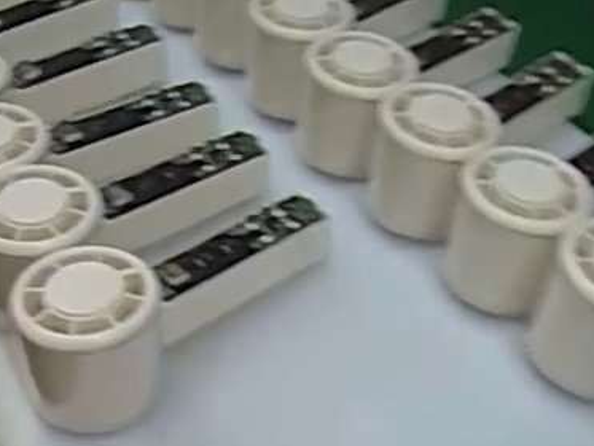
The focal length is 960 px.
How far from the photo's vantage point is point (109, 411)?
16.60 inches

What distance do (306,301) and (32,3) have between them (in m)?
0.26

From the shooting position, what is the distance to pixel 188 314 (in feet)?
1.36

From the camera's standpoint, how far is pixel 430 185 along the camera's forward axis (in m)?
0.45

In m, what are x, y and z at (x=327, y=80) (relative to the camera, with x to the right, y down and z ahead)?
(0.015, -0.070, 0.470)

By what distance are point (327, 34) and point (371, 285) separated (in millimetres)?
134

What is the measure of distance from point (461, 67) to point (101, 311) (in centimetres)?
26.0

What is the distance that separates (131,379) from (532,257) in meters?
0.18

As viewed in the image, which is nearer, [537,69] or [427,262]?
[427,262]

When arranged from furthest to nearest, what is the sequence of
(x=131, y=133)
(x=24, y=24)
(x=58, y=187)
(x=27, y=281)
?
(x=24, y=24) → (x=131, y=133) → (x=58, y=187) → (x=27, y=281)

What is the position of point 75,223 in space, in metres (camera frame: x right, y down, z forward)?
(-0.094, 0.000, 0.411)

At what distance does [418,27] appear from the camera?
1.881 ft

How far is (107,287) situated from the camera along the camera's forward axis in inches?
14.92

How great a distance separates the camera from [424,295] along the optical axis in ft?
1.47

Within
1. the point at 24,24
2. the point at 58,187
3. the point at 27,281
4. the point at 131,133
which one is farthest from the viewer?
the point at 24,24

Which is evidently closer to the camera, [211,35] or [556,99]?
[556,99]

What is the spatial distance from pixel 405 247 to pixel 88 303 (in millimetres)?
166

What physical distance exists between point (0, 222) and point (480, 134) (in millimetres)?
216

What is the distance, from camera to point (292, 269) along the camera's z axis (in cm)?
45.2

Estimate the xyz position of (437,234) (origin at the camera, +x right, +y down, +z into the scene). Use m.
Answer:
(0.067, 0.006, 0.456)

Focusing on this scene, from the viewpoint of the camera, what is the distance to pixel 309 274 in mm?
459

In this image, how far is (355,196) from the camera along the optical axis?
1.614 ft

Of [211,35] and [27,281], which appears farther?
[211,35]
